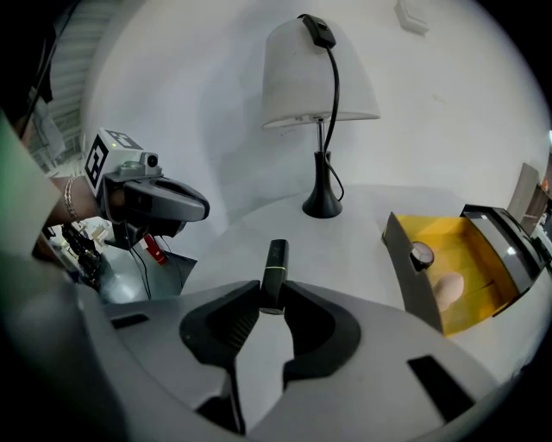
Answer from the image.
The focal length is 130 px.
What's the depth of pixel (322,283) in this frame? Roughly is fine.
Around 0.17 metres
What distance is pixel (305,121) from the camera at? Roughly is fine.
Around 0.21 metres
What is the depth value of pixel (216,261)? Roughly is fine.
Around 0.24 metres
